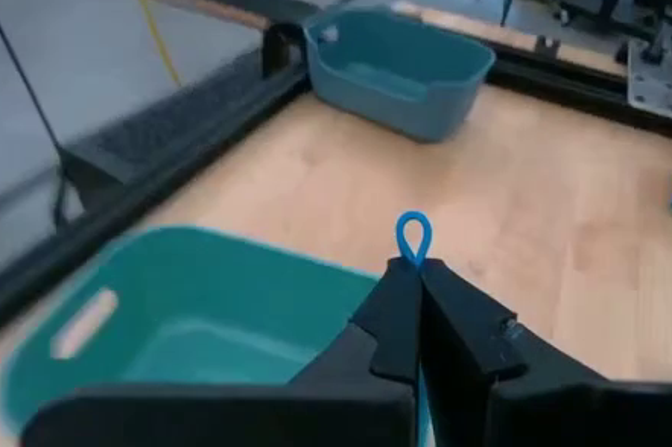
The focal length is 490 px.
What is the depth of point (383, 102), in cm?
40.4
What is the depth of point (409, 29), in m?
0.468
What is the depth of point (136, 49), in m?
2.415
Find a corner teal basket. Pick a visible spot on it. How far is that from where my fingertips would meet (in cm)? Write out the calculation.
Where the fingertips would meet: at (416, 290), depth ≈ 11.0 cm
Corner teal basket: at (399, 70), depth ≈ 48.9 cm
Ahead = object depth − fingertip depth = 48.9 − 11.0 = 37.9 cm
Right of the fingertips ≈ 1.8 cm
Down from the fingertips ≈ -15.1 cm
Distance = √(ahead² + right² + down²) = √(37.9² + 1.8² + (-15.1)²) = 40.8 cm
